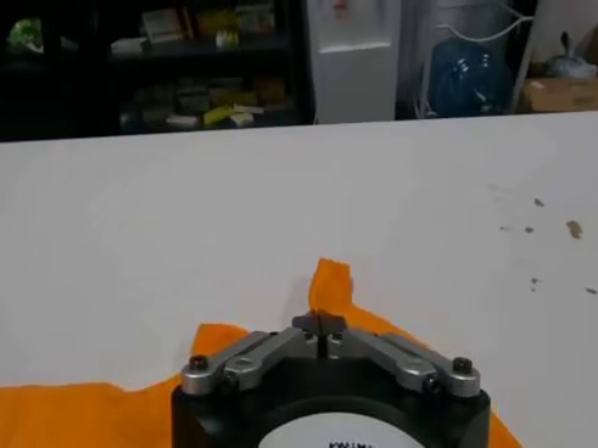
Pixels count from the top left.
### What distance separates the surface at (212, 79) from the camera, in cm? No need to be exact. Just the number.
177

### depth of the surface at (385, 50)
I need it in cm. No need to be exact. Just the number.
135

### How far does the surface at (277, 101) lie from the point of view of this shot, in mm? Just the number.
1751

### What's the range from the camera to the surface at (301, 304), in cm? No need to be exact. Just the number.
25

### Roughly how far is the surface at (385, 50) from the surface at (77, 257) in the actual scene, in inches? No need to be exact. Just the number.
51

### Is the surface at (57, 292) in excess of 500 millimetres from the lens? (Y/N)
N.

